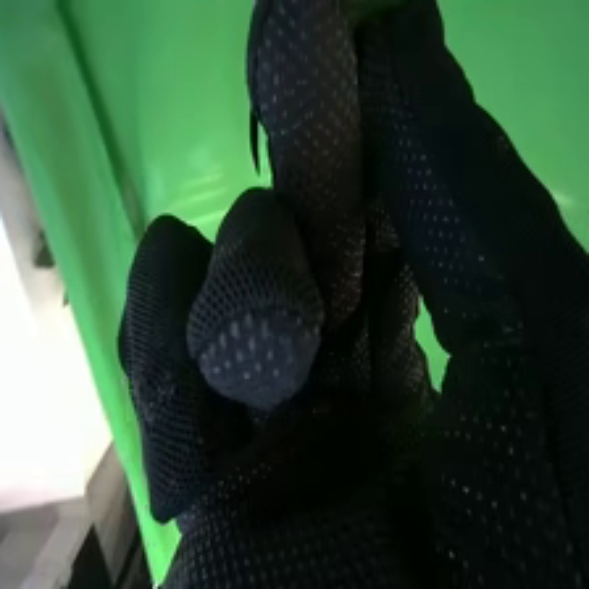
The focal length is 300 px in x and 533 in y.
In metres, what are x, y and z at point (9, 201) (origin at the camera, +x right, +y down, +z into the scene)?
(-2.311, -0.410, 2.366)

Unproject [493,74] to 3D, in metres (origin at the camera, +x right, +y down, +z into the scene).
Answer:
(0.419, -0.262, 0.630)

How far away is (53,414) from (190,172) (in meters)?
2.797

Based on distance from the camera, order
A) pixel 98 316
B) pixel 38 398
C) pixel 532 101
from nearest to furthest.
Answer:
1. pixel 532 101
2. pixel 98 316
3. pixel 38 398

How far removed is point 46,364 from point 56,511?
860 millimetres

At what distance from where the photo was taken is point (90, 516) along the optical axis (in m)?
2.875

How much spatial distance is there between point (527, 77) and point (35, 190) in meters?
1.202

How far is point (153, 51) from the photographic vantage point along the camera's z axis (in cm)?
71.8

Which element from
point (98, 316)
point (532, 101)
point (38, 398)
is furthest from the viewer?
point (38, 398)

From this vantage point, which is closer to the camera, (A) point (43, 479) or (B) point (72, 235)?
(B) point (72, 235)

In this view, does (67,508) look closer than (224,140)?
No

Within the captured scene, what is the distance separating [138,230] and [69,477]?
111.27 inches

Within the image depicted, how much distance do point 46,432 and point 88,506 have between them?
0.548 metres

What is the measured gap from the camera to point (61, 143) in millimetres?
768

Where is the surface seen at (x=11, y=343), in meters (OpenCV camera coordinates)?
(-2.405, 0.243, 2.484)

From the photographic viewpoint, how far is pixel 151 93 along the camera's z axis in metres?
0.739

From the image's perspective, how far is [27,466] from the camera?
2.718 metres

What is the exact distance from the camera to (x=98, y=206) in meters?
0.805

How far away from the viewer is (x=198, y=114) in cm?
73.8

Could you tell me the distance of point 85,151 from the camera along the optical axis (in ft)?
2.547

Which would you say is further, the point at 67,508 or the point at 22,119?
the point at 67,508

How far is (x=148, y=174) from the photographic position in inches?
30.72

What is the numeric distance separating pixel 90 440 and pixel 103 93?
9.690 ft
